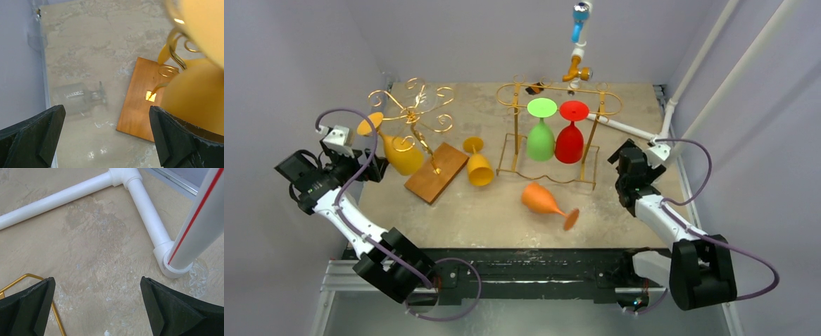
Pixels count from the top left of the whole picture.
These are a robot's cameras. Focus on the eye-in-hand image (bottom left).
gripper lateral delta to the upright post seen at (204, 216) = Right: 6 cm
